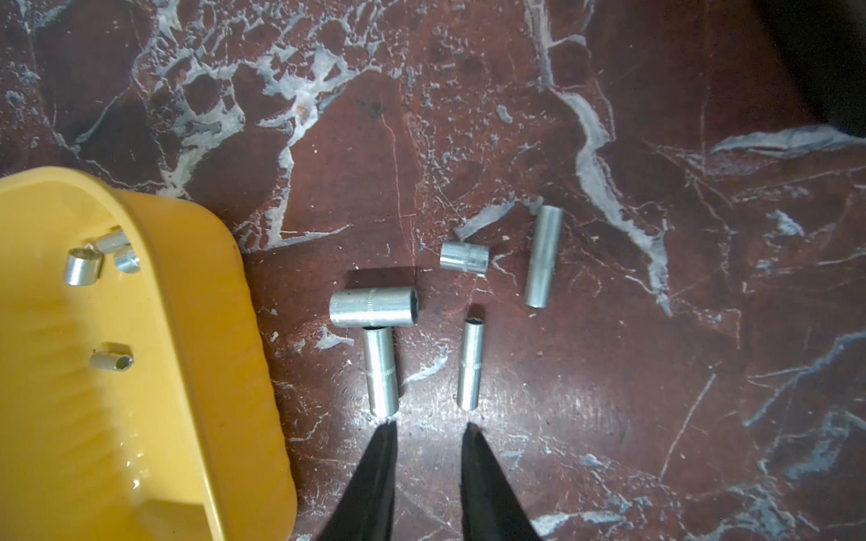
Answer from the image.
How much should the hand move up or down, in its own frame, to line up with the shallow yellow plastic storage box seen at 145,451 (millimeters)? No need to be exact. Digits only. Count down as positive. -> 129
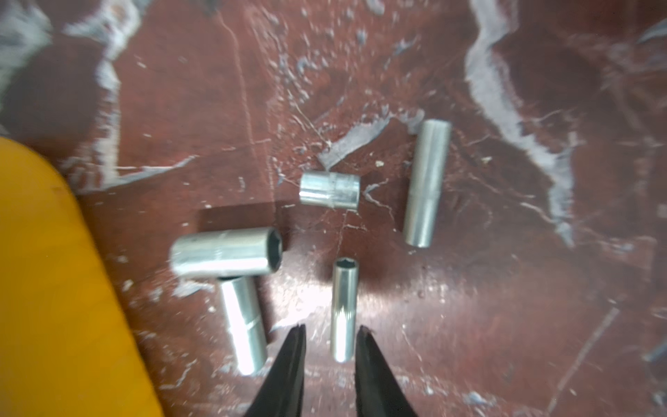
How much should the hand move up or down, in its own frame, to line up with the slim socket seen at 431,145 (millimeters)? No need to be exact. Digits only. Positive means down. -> -67
